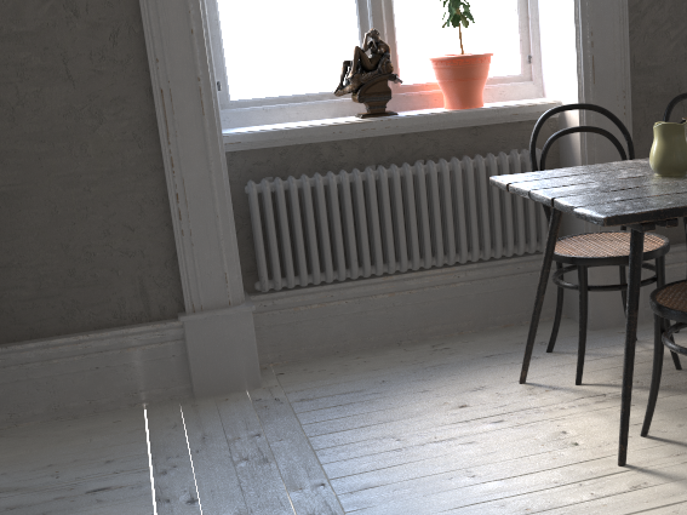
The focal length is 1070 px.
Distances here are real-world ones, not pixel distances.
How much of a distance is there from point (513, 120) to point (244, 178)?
1.08 meters

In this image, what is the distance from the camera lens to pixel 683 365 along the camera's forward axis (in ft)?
12.1

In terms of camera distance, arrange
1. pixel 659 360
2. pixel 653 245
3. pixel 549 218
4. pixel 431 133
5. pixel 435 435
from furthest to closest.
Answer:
1. pixel 431 133
2. pixel 549 218
3. pixel 653 245
4. pixel 435 435
5. pixel 659 360

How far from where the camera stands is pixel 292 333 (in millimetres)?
4235

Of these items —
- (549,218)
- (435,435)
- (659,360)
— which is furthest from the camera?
(549,218)

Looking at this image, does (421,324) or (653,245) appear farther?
(421,324)

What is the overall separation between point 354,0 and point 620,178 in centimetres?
145

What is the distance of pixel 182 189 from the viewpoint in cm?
382

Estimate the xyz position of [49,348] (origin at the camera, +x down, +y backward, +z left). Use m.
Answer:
(0.31, -3.82, 0.99)

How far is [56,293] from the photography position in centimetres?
384

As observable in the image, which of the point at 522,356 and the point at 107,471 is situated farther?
the point at 522,356

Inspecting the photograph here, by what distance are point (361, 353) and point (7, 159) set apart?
1.45 m

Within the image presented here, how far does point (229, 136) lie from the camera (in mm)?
4011

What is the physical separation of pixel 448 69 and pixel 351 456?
5.38ft

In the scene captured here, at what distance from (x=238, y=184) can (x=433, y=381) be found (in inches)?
40.9

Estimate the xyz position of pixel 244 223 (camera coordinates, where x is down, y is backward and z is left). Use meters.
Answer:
(-0.13, -4.13, 0.37)

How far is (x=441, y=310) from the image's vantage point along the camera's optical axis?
14.2 feet

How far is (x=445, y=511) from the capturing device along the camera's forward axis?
110 inches

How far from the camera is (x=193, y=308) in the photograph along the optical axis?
12.8 ft

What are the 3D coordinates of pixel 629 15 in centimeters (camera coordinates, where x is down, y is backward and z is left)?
(-93, -405, -109)

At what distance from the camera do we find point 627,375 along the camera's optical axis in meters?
2.92

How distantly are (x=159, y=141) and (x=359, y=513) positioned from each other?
1.58 meters

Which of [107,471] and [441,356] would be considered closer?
[107,471]
